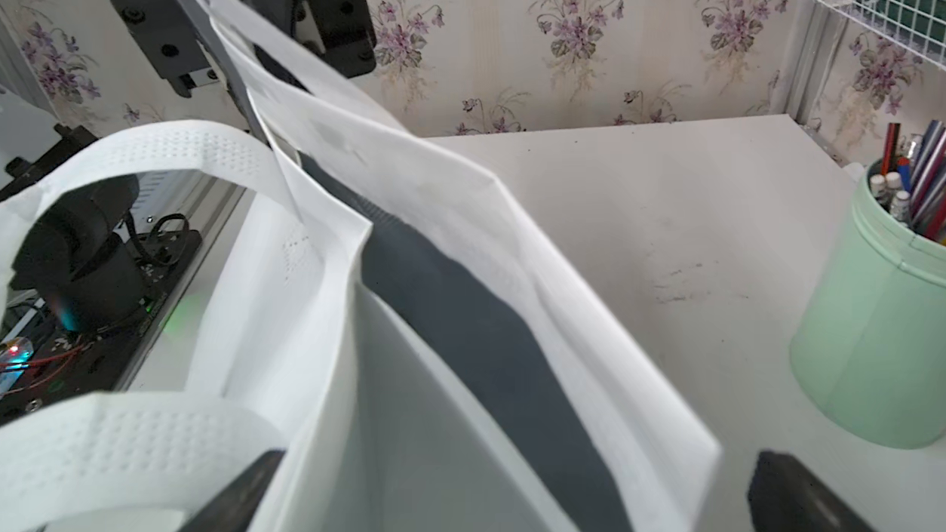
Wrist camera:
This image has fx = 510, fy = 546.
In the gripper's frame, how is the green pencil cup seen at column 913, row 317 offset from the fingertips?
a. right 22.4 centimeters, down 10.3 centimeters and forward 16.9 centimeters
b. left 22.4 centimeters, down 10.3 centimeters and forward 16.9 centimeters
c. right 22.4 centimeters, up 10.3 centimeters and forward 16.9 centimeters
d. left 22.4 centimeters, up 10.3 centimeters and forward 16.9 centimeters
a. right 22.4 centimeters, down 10.3 centimeters and forward 16.9 centimeters
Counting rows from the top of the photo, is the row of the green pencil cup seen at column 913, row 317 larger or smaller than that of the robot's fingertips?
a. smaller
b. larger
a. smaller
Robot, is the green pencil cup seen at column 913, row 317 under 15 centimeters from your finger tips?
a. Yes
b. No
b. No
